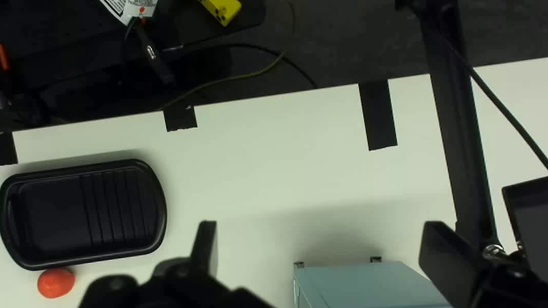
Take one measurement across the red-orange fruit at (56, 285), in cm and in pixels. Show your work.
Actual size ~ 4.7 cm
Edges: (55, 267), (57, 298)
Apparent size = sqrt((57 - 55)**2 + (298 - 267)**2) = 31 px
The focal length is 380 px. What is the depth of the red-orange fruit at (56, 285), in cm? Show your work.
Distance from the camera = focal length * actual size / apparent size = 380 * 4.7 / 31 = 57.6 cm
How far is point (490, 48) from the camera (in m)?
1.340
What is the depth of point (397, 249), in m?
0.654
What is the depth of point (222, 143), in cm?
62.1
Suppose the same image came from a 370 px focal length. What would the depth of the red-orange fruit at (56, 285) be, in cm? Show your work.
Distance from the camera = focal length * actual size / apparent size = 370 * 4.7 / 31 = 56.1 cm
